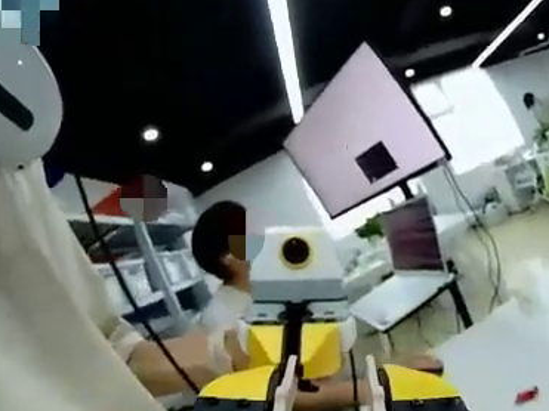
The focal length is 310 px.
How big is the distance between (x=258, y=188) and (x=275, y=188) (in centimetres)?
28.4

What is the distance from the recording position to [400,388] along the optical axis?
0.079m

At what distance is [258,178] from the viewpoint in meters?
4.832

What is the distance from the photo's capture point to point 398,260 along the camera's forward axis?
1.035 m

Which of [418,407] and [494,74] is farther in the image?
[494,74]

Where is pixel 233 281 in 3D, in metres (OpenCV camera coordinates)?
(-0.123, 0.216, 0.879)

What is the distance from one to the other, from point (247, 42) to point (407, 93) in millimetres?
2440

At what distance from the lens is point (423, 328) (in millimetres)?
2227

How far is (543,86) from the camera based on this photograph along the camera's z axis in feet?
12.706

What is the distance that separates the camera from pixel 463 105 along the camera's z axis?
4394 millimetres

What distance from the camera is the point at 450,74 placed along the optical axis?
4.500m

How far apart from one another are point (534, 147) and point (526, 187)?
1.985 feet

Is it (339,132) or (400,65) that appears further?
(400,65)

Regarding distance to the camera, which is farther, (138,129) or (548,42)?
(548,42)

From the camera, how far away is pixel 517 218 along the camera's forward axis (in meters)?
3.493

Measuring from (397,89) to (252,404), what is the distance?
72.9cm

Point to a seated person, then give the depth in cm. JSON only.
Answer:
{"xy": [228, 265], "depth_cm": 87.8}

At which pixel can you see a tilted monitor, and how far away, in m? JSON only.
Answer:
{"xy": [360, 129], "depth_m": 0.833}

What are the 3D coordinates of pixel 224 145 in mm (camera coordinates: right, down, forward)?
(-726, -844, 4358)
